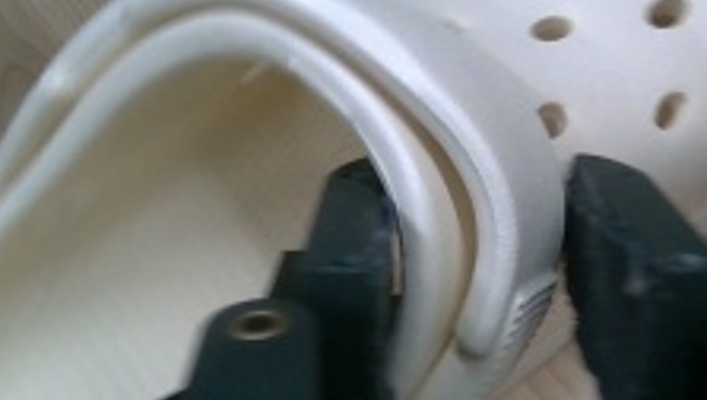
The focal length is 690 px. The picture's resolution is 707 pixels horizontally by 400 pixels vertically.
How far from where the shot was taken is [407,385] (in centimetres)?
9.2

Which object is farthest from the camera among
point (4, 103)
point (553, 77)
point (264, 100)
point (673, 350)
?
point (4, 103)

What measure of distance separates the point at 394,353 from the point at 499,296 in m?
0.016

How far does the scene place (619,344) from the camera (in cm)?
7.9

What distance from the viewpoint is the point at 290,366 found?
0.218 feet

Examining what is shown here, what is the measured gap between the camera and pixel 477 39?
0.117 metres

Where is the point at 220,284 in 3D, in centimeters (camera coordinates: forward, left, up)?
(15.7, 2.9, -1.9)

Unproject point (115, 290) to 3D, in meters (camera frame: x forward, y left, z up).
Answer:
(0.161, 0.053, -0.020)

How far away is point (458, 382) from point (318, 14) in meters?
0.054

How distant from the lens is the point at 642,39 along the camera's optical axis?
4.58 inches

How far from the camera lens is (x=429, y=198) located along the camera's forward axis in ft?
0.294

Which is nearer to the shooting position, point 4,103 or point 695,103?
point 695,103

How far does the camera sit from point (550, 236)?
9.3cm

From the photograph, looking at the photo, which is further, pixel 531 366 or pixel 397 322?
pixel 531 366

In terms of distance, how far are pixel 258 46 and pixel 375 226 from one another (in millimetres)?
33

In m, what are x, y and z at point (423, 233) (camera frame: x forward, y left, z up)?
(0.089, -0.009, -0.004)

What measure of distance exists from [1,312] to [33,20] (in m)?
0.154

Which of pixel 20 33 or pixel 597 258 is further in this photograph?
pixel 20 33

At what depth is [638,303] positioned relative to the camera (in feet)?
0.241

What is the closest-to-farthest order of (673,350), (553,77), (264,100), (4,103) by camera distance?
1. (673,350)
2. (553,77)
3. (264,100)
4. (4,103)

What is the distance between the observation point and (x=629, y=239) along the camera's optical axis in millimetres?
77

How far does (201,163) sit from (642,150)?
3.61 inches
